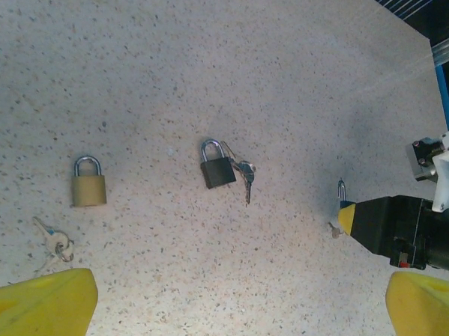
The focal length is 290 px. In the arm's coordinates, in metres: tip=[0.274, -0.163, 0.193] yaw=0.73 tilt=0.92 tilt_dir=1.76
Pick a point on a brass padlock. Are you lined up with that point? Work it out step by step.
Brass padlock: pixel (90, 188)
Going straight down, the gripper lands at: (117, 271)
Gap right in the picture ≈ -0.031 m
Gap up in the picture ≈ 0.065 m
Picture right, in the arm's axes = (cos(yaw), sin(yaw)) = (cos(0.73), sin(0.73)) = (0.745, 0.667)
Picture up, in the arm's axes = (-sin(yaw), cos(yaw)) = (-0.667, 0.745)
Move = gap right × picture right + gap up × picture up = -0.031 × (0.745, 0.667) + 0.065 × (-0.667, 0.745) = (-0.066, 0.028) m
Target = tip + move = (0.274, -0.163) + (-0.066, 0.028) = (0.208, -0.135) m
Length of the move = √((-0.066)² + 0.028²) = 0.072 m
Lined up (within 0.02 m)? 0.072 ≥ 0.02, so no
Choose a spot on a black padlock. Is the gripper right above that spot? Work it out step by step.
Black padlock: pixel (219, 170)
Going straight down, the gripper lands at: (117, 271)
Gap right in the picture ≈ 0.085 m
Gap up in the picture ≈ 0.098 m
Picture right, in the arm's axes = (cos(yaw), sin(yaw)) = (cos(0.73), sin(0.73)) = (0.745, 0.667)
Picture up, in the arm's axes = (-sin(yaw), cos(yaw)) = (-0.667, 0.745)
Move = gap right × picture right + gap up × picture up = 0.085 × (0.745, 0.667) + 0.098 × (-0.667, 0.745) = (-0.002, 0.130) m
Target = tip + move = (0.274, -0.163) + (-0.002, 0.130) = (0.272, -0.033) m
Length of the move = √((-0.002)² + 0.130²) = 0.130 m
Lined up (within 0.02 m)? 0.130 ≥ 0.02, so no
